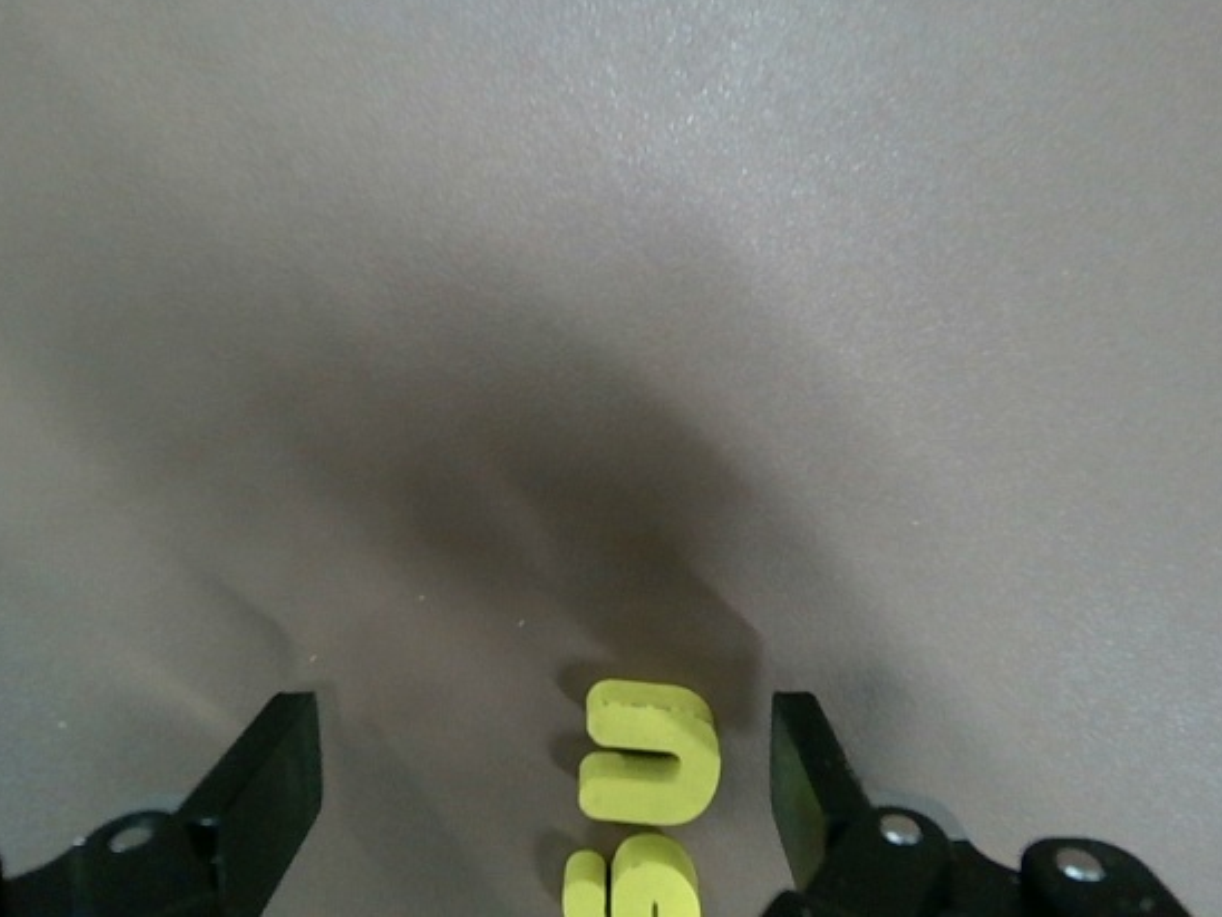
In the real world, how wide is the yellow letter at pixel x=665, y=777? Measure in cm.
It's about 2.1 centimetres across.
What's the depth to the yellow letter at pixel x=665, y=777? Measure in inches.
Estimated at 6.0 inches.
